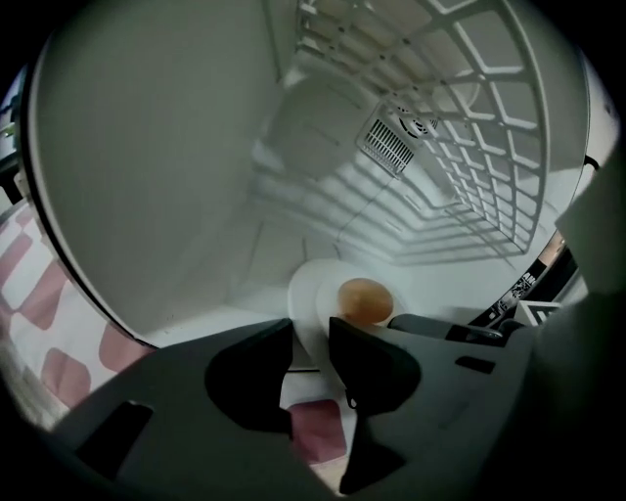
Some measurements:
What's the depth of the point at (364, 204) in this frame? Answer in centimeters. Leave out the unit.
23.2
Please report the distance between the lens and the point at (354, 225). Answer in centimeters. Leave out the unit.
25.4
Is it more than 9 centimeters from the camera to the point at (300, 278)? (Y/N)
Y
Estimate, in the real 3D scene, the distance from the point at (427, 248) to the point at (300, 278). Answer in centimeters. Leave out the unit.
26.4
